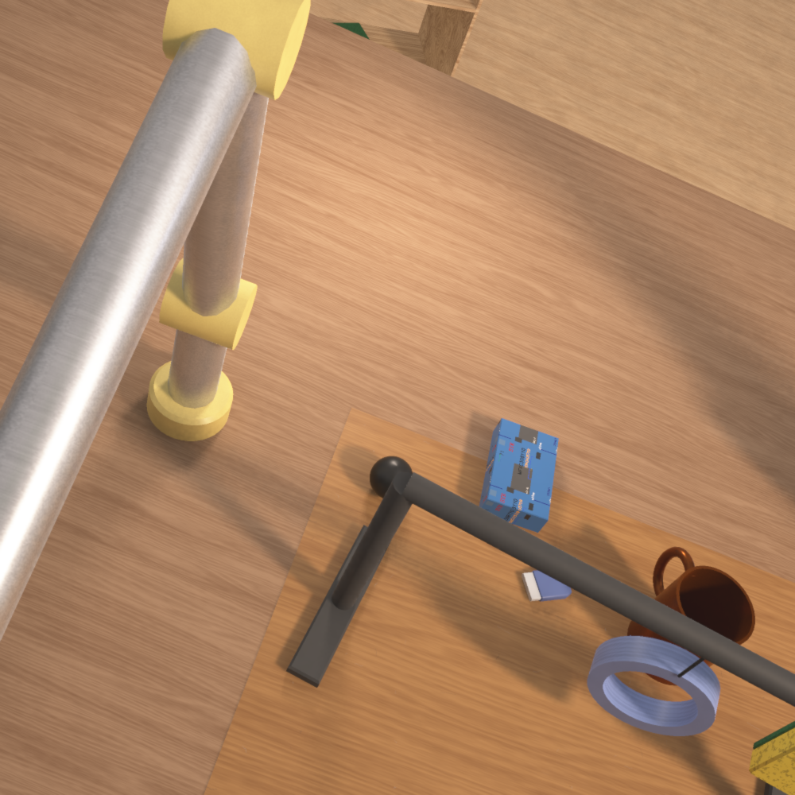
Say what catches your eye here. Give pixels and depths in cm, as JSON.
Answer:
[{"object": "plug", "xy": [544, 587], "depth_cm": 94.1}]

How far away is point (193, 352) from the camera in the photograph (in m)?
0.853

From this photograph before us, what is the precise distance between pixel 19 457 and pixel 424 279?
0.750 m

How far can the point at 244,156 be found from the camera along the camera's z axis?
2.054 feet

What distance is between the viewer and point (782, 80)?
128.19 inches

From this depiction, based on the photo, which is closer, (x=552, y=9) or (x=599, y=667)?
(x=599, y=667)

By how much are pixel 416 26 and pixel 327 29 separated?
1.525 meters

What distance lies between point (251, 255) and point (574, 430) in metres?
0.411

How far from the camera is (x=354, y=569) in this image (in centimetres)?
80.9

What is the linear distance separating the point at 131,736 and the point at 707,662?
1.652ft

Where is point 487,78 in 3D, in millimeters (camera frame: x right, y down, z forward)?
(255, -904, 2768)

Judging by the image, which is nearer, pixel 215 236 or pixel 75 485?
pixel 215 236

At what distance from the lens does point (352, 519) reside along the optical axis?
936 mm

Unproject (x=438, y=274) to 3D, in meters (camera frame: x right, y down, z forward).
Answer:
(0.049, -0.147, 1.170)

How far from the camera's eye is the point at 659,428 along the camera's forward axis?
1123 millimetres

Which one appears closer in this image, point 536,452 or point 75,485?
point 75,485

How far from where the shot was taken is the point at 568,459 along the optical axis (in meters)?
1.057

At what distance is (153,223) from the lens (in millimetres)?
496
